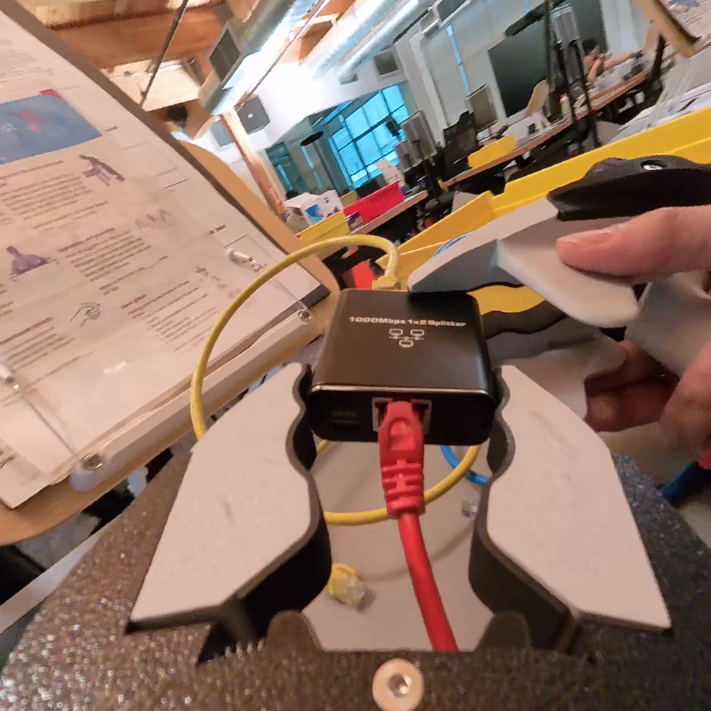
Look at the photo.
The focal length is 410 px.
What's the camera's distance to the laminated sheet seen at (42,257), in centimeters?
34.2 cm
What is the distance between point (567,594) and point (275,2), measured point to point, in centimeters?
550.9 cm
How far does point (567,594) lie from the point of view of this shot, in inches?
2.2 in
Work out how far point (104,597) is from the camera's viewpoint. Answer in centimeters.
6.3 cm
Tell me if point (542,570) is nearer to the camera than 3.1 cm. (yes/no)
no
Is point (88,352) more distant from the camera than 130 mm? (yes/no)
yes
